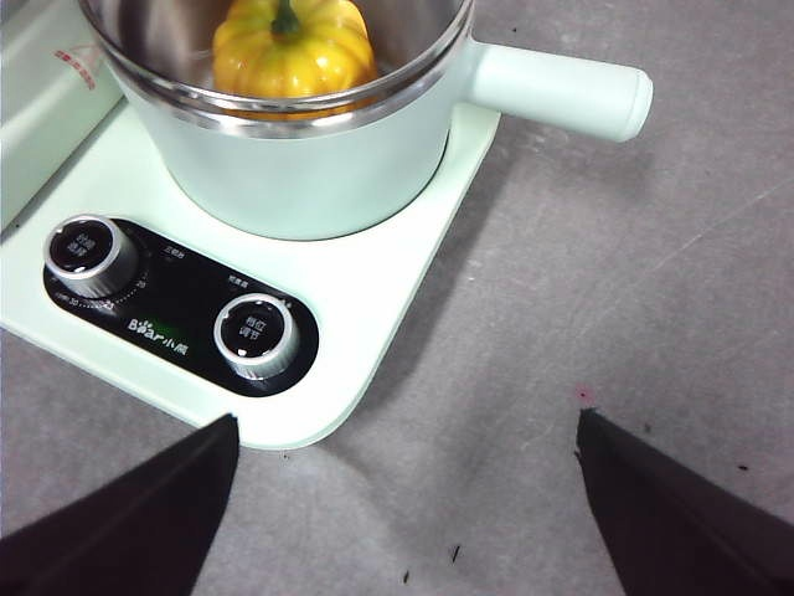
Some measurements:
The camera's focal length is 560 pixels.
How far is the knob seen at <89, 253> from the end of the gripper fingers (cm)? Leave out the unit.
19.3
